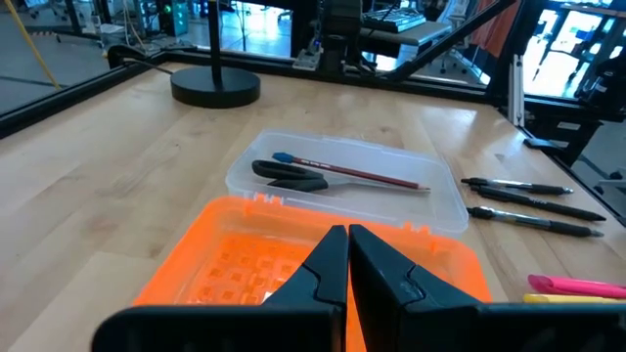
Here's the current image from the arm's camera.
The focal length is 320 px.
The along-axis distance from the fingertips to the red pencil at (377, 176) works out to 9.6 inches.
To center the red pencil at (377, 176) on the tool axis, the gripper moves 2.3 inches to the right and 2.6 inches down.
